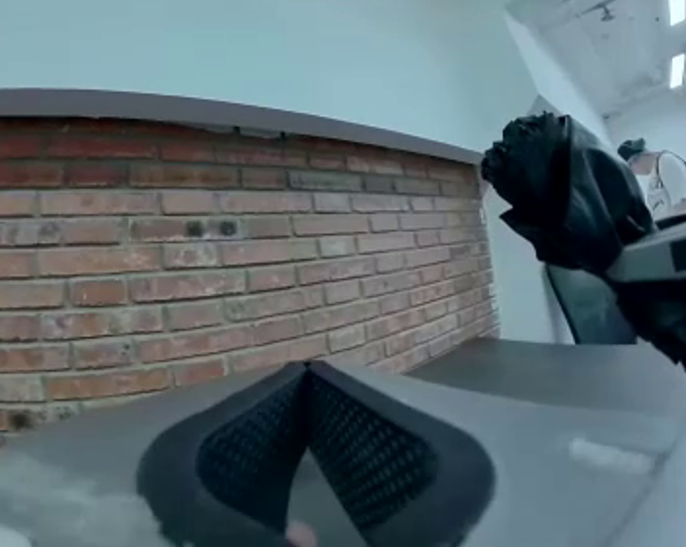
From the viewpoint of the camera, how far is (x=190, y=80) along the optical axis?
1.299ft

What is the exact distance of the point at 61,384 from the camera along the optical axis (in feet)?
1.292

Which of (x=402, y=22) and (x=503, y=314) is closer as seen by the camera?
(x=402, y=22)

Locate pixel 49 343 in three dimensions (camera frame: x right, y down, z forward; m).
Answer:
(-0.512, 0.158, 0.383)

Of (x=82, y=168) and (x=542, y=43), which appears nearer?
(x=82, y=168)

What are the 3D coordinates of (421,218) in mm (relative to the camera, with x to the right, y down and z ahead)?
(261, -172, 952)

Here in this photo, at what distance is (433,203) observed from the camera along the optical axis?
0.993 metres

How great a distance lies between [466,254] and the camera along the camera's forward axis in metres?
1.099

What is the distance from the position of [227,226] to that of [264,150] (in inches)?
8.15

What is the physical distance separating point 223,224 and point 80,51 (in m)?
0.433

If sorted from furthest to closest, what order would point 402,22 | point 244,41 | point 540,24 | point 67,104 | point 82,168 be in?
point 540,24 > point 402,22 > point 244,41 > point 82,168 > point 67,104

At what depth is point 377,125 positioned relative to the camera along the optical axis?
0.654m

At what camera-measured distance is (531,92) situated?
0.939 metres

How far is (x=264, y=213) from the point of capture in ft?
2.071

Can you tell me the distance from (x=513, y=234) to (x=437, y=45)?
0.798m

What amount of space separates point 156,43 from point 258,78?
20.7 centimetres

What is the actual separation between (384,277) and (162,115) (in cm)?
68.5

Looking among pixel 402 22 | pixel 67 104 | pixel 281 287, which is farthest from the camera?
pixel 402 22

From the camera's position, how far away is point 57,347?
1.286 feet

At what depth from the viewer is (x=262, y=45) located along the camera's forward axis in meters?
0.472

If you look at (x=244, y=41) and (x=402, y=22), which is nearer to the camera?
(x=244, y=41)

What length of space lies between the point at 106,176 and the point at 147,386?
419 mm

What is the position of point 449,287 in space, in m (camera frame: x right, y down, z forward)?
(0.365, 0.053, 1.023)
